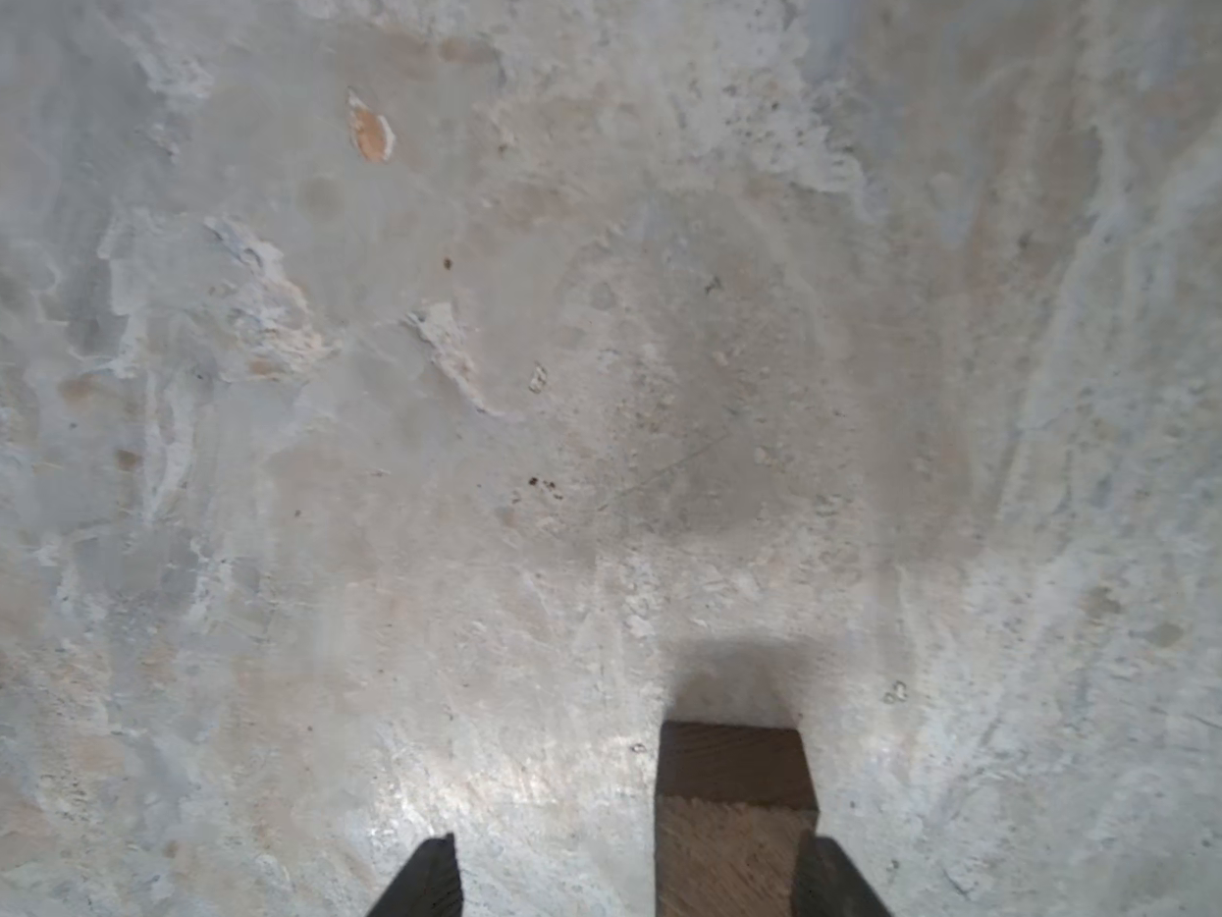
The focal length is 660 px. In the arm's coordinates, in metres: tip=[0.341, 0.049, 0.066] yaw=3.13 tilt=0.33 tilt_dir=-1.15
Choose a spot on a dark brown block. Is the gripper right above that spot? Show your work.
Dark brown block: at (733, 808)
Where the gripper would land: (651, 705)
Error right in the image ~ 0.017 m
Error up in the image ~ -0.006 m
Image right, in the arm's axes = (cos(yaw), sin(yaw)) = (cos(3.13), sin(3.13)) = (-1.000, 0.012)
Image up, in the arm's axes = (-sin(yaw), cos(yaw)) = (-0.012, -1.000)
Move = error right * image right + error up * image up = 0.017 * (-1.000, 0.012) + (-0.006) * (-0.012, -1.000) = (-0.017, 0.006) m
Goal = tip + move = (0.341, 0.049) + (-0.017, 0.006) = (0.324, 0.055) m
Length of the move = sqrt((-0.017)**2 + 0.006**2) = 0.018 m
Lined up (within 0.02 m)? 0.018 < 0.02, so yes
